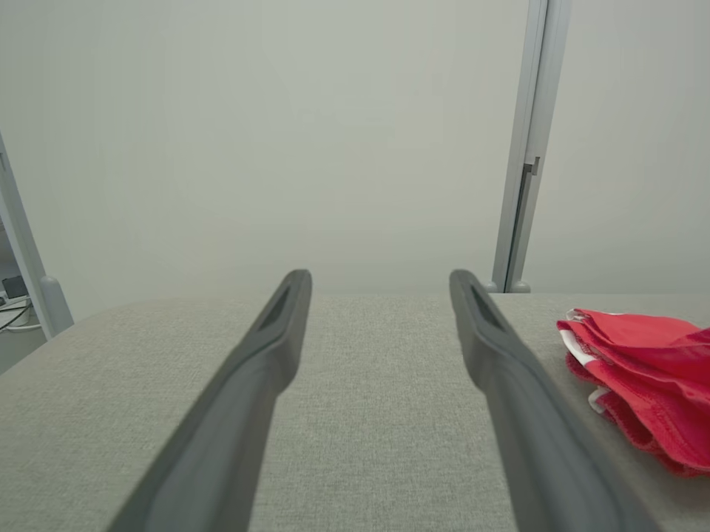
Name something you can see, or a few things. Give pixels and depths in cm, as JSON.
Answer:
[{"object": "slanted metal frame leg", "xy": [7, 184], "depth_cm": 81.7}]

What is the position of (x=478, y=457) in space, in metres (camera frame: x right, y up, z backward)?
(0.084, -0.131, -0.243)

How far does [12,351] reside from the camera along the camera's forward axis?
3.611 feet

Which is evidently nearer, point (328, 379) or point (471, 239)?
point (328, 379)

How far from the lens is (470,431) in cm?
26.3

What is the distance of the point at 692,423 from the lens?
18.9 centimetres

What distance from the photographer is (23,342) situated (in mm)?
1135

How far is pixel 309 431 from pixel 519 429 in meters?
0.24

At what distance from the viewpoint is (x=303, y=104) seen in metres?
0.67

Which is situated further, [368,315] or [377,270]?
[377,270]

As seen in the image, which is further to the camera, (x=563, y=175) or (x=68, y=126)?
(x=68, y=126)

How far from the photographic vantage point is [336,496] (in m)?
0.23

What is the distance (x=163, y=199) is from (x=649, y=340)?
833 mm

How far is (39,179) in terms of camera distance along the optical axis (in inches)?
31.13

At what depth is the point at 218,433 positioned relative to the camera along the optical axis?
62mm

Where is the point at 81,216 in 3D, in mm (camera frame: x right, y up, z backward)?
(-582, 106, -816)

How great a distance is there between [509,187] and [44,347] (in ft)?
2.45
